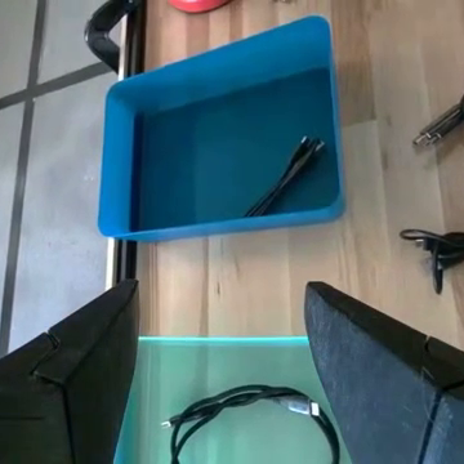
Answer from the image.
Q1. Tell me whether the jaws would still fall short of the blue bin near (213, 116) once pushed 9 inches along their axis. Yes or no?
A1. Yes.

